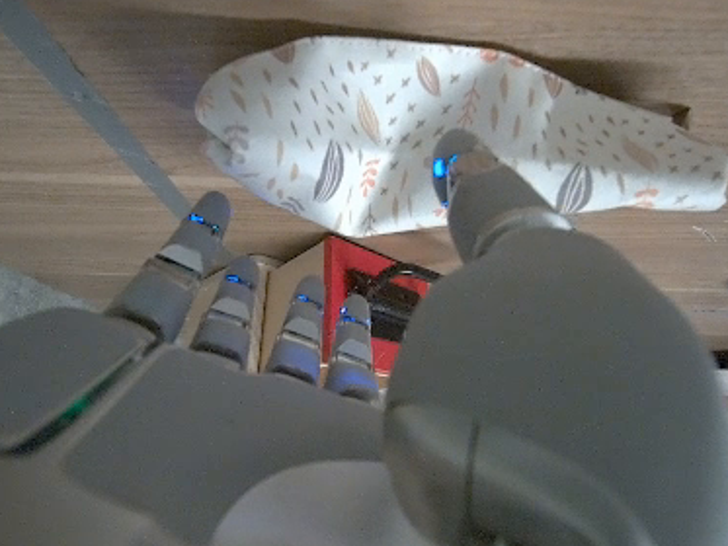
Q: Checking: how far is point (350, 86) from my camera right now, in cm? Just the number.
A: 16.0
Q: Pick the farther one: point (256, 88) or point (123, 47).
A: point (123, 47)
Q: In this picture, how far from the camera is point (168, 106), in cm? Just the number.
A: 20.7
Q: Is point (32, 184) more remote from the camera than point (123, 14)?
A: Yes
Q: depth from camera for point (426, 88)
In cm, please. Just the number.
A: 16.4
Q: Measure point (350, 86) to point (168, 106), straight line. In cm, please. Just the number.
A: 10.0
